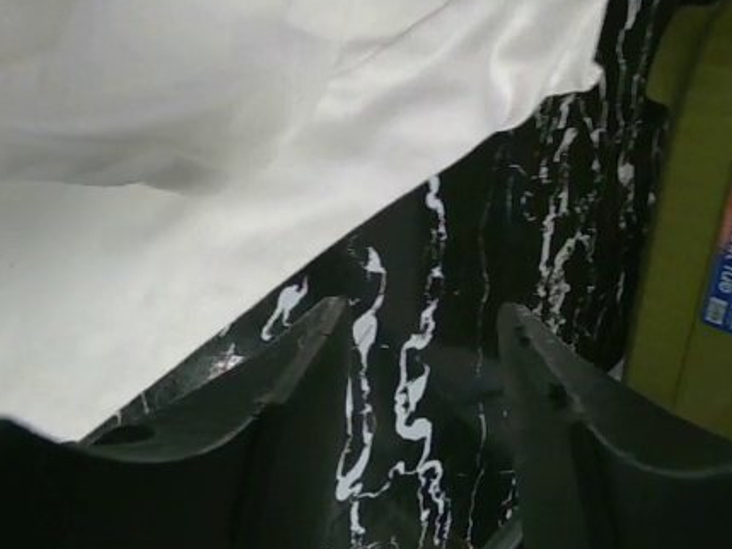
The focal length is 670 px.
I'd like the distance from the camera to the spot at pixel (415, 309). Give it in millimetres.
Looks like 288 millimetres.
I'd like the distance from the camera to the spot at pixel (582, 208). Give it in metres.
Approximately 0.384 metres.
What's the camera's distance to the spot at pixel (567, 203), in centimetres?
Roughly 36.5 centimetres from the viewpoint.
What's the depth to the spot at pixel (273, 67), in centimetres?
Close to 17.8 centimetres.
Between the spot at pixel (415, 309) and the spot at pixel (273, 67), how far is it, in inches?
roughly 5.5 inches
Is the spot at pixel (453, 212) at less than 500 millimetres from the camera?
Yes
